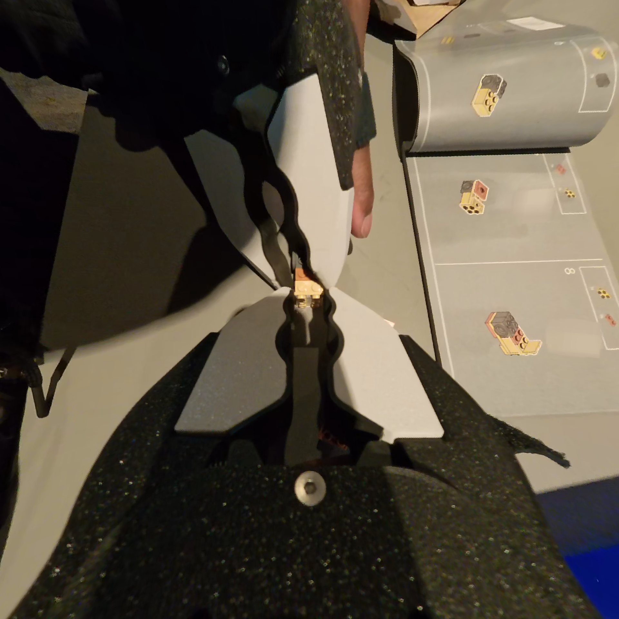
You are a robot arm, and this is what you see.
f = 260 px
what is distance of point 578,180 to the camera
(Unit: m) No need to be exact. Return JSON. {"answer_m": 0.19}
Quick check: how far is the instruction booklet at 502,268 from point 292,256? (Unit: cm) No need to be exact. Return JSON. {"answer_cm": 14}
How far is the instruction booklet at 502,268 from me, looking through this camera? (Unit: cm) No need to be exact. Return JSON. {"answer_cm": 17}
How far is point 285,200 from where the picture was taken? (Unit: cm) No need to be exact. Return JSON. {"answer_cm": 16}
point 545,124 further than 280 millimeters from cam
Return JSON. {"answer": false}
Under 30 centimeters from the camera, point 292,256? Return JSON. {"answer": true}
